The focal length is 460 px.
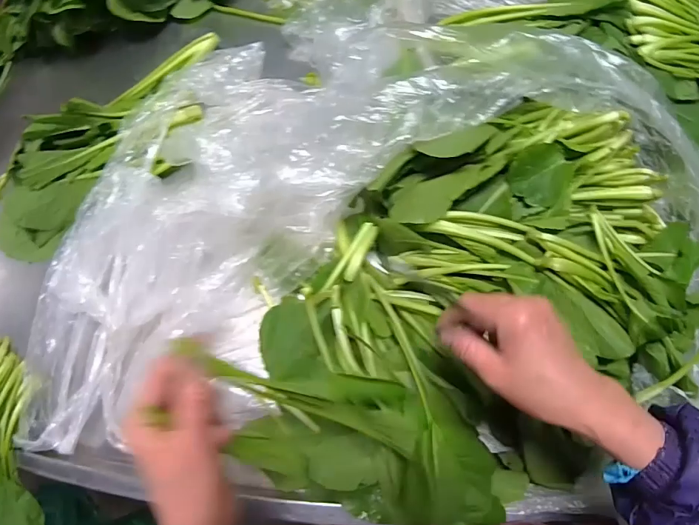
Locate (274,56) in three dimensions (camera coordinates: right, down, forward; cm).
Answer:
(-10.5, -29.4, 59.8)

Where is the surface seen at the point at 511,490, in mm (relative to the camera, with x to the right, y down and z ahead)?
(150, 205, 363)

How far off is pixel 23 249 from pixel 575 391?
61.9 centimetres

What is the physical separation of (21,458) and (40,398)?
8.7 centimetres

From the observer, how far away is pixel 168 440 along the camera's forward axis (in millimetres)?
234

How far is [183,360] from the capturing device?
246 mm

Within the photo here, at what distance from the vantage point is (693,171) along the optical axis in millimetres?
376

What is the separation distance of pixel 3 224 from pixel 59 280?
14.8 cm

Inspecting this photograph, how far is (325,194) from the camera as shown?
41.9cm

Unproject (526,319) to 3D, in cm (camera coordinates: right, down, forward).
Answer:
(10.9, 3.4, 26.7)

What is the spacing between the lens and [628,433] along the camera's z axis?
0.757ft

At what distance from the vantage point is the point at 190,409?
0.24m

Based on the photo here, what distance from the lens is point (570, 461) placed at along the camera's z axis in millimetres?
351

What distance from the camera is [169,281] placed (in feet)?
1.35

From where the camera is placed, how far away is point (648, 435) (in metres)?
0.23
